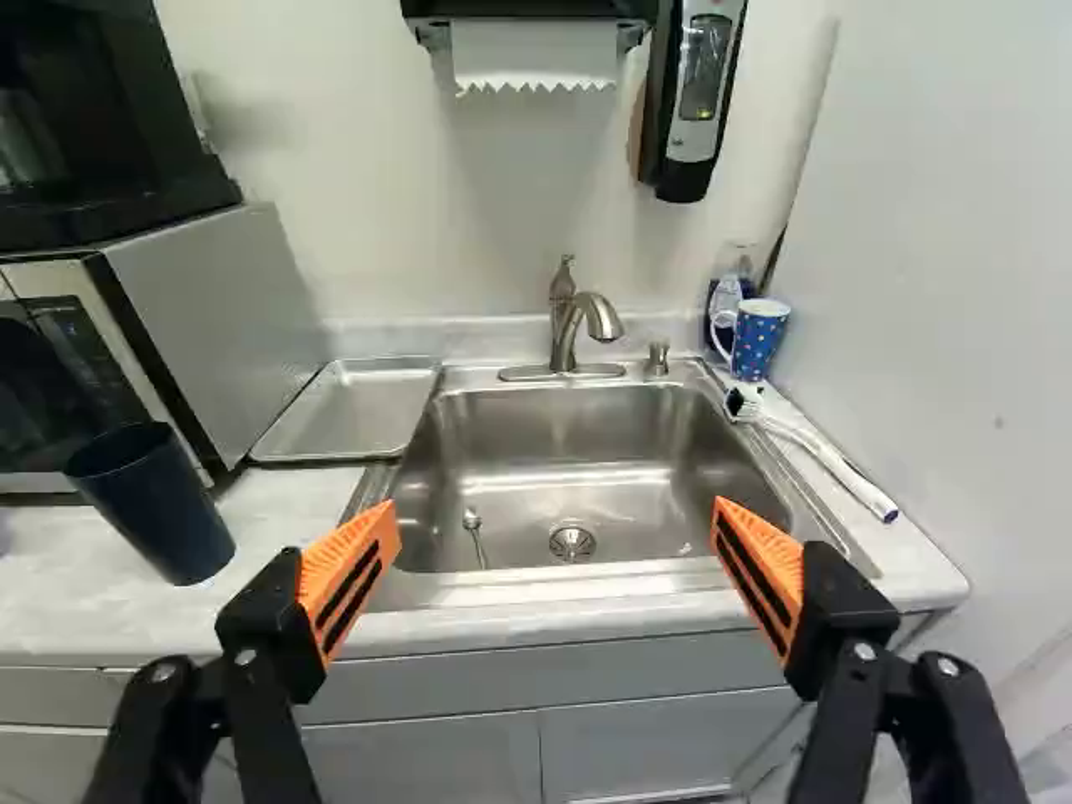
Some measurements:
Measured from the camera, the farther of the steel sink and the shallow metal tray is the steel sink.
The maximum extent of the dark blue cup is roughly 0.182 metres.
